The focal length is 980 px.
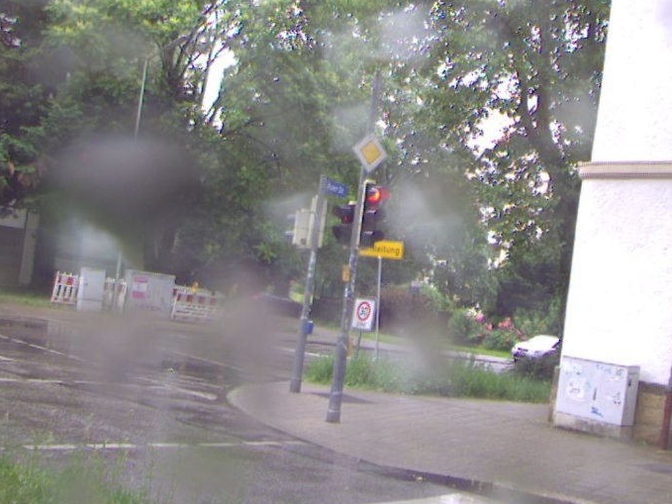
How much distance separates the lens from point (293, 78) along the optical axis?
117 ft

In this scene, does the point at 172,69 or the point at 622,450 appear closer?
the point at 622,450

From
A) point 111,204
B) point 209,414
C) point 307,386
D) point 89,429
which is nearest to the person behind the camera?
point 89,429

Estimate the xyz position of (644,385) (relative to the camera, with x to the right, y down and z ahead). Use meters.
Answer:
(4.38, 1.82, 13.72)

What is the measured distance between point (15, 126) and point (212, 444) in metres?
27.3

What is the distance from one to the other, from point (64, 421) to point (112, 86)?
82.0 feet

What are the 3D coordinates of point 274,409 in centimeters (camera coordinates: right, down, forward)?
(-88, 220, 1407)

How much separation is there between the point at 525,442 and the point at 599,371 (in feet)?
6.49

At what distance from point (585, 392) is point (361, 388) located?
5.19m

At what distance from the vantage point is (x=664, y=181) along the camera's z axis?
13924 mm

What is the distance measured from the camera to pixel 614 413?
13.6m

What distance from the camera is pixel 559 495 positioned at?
9.21 metres

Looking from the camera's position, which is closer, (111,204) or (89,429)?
(89,429)

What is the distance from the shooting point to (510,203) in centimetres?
2250

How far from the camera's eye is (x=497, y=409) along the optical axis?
16.2m

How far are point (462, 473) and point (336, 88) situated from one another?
2810 centimetres

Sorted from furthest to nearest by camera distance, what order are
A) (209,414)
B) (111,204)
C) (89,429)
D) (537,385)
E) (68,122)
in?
(111,204) > (68,122) > (537,385) > (209,414) > (89,429)

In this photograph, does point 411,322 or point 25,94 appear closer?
point 25,94

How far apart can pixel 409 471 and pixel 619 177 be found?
21.2ft

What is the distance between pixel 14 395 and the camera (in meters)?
11.2

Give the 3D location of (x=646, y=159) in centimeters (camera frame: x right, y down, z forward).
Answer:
(454, -128, 1426)

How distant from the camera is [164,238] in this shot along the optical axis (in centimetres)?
4066

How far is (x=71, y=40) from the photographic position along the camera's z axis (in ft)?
106
